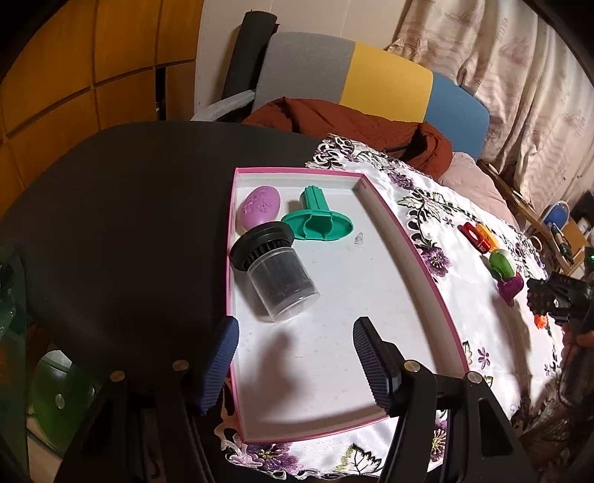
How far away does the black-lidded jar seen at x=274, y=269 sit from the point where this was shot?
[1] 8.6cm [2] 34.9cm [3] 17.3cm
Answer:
3
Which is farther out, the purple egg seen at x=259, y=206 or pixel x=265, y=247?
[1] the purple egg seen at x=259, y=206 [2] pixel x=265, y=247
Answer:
1
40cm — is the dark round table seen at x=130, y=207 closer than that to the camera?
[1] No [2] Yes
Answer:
2
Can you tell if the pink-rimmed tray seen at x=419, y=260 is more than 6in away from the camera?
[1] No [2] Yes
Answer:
2
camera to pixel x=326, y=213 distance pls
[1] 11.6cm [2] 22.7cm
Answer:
2
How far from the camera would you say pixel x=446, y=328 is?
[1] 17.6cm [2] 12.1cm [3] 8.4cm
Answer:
1
